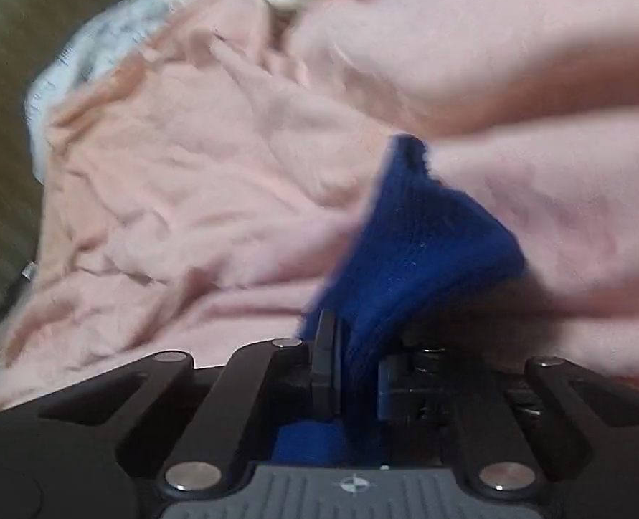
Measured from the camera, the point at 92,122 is 55.9cm away.
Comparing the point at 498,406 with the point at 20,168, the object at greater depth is the point at 20,168.
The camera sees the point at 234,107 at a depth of 38.4cm.
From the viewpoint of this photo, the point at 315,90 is 25.1cm away.
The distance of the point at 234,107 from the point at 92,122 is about 26.7cm.
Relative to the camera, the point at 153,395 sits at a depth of 7.8cm.
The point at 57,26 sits 137.0cm from the camera.
